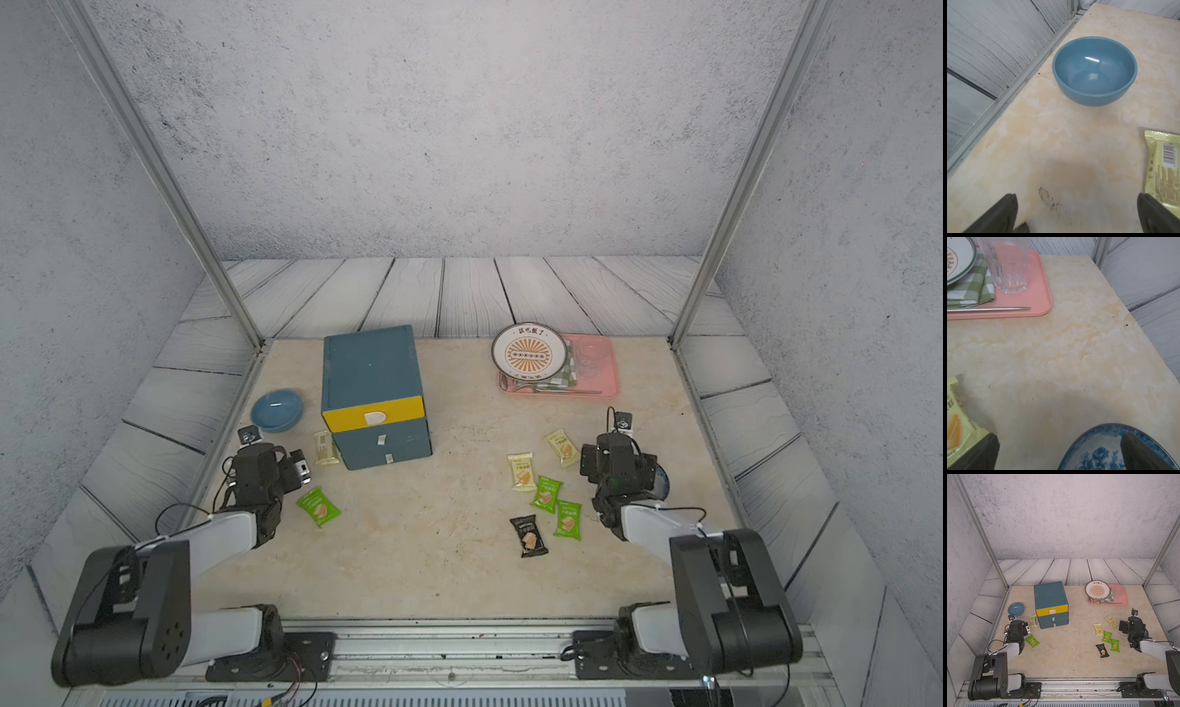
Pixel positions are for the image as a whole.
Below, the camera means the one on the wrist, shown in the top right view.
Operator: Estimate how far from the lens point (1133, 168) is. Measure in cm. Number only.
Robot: 14.8
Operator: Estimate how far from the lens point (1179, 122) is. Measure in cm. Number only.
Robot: 17.2
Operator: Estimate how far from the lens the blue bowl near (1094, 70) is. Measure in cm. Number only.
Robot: 22.5
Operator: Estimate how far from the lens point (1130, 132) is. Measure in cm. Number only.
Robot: 17.1
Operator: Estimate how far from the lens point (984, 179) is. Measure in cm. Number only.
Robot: 15.8
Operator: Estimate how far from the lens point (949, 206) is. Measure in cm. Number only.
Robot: 14.8
